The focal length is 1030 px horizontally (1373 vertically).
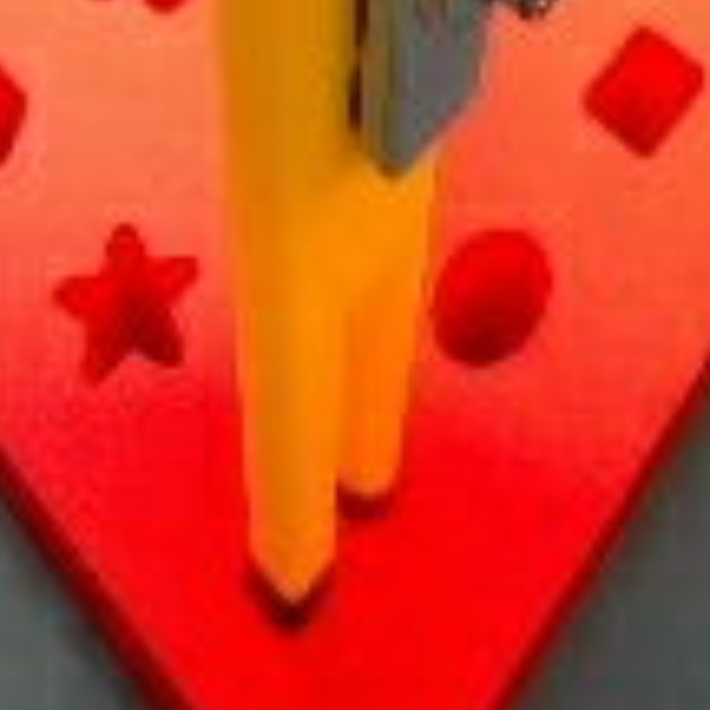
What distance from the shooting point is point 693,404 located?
0.28 meters

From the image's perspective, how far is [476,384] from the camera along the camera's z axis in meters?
0.26

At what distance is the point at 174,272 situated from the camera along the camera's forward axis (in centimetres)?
27.1

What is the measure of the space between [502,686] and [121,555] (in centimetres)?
8.8

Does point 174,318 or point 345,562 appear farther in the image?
point 174,318

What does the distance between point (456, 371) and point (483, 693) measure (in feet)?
0.20

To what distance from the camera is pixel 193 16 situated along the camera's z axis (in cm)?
30.5

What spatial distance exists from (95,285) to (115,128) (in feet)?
0.13

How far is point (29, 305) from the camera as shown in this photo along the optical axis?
261mm

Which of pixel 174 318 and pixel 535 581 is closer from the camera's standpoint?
pixel 535 581

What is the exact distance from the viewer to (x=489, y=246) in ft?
0.93

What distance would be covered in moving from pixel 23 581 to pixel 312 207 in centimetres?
17.4

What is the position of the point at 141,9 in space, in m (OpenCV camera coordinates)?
(-0.065, -0.079, 0.306)

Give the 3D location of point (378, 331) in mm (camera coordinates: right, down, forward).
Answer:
(4, -3, 186)

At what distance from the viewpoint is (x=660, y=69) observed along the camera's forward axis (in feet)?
1.04

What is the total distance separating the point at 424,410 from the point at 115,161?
10.1cm

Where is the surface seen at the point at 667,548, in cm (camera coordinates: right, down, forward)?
(8.7, 4.0, 29.8)

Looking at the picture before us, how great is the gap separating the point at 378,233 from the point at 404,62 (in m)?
0.04

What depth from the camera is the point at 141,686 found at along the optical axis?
0.869 ft

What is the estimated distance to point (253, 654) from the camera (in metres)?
0.23
